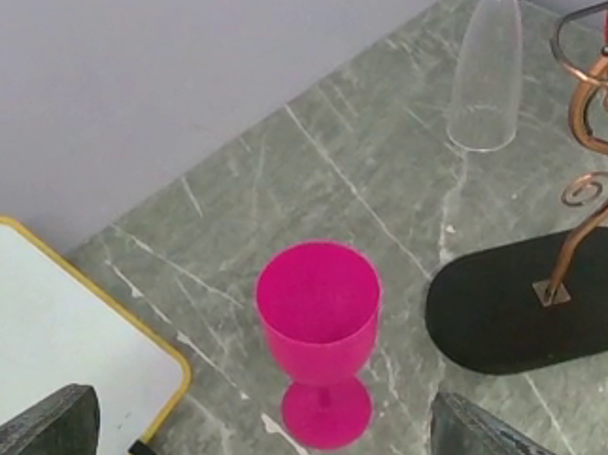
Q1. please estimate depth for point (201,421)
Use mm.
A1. 605 millimetres

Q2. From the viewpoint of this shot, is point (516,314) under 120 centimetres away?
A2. yep

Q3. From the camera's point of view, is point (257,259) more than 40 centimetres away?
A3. yep

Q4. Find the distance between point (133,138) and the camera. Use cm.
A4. 72.2 centimetres

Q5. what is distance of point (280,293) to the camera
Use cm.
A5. 51.1 centimetres

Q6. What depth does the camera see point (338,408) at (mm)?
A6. 601 millimetres

